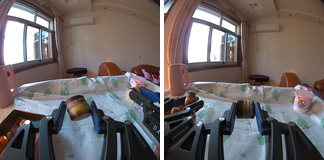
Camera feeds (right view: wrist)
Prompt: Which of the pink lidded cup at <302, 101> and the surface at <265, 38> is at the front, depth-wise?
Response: The pink lidded cup at <302, 101>

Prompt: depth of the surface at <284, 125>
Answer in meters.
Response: Approximately 0.066 m

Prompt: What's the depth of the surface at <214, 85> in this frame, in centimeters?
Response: Approximately 45.4 cm

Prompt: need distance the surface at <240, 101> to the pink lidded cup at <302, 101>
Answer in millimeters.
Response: Approximately 278 mm

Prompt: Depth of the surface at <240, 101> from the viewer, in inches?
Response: Approximately 4.7 in

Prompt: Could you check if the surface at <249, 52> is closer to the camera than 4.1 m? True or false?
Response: True

